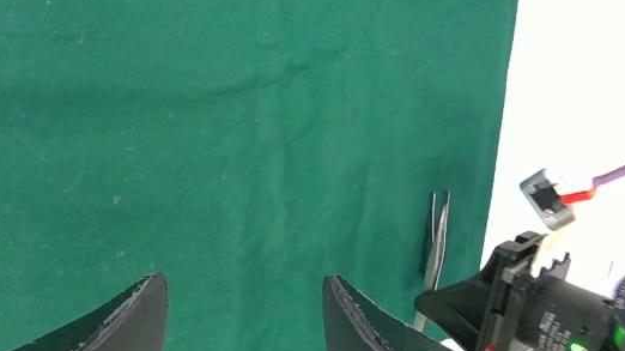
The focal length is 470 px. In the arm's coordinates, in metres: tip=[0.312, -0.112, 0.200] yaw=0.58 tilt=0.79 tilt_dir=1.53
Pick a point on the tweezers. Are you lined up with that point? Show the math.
Tweezers: at (438, 223)
Going straight down, the gripper lands at: (113, 187)
Gap right in the picture ≈ 0.312 m
Gap up in the picture ≈ -0.064 m
Picture right, in the arm's axes = (cos(yaw), sin(yaw)) = (cos(0.58), sin(0.58)) = (0.836, 0.548)
Picture up, in the arm's axes = (-sin(yaw), cos(yaw)) = (-0.548, 0.836)
Move = gap right · picture right + gap up · picture up = 0.312 · (0.836, 0.548) + (-0.064) · (-0.548, 0.836) = (0.296, 0.117) m
Target = tip + move = (0.312, -0.112) + (0.296, 0.117) = (0.608, 0.005) m
Length of the move = √(0.296² + 0.117²) = 0.318 m
Lined up (within 0.02 m)? 0.318 ≥ 0.02, so no
